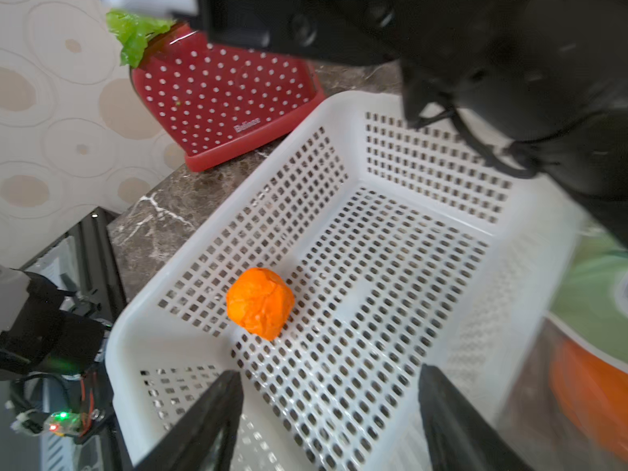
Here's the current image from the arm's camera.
Turn this photo upside down. Is the orange at <260, 297> then to the right or left of the gripper?
(A) right
(B) left
-> A
Should someone behind the camera, looking the same way, grab the basket at <418, 248> with their left or right hand if they want to reach across their body?
(A) right
(B) left
-> B
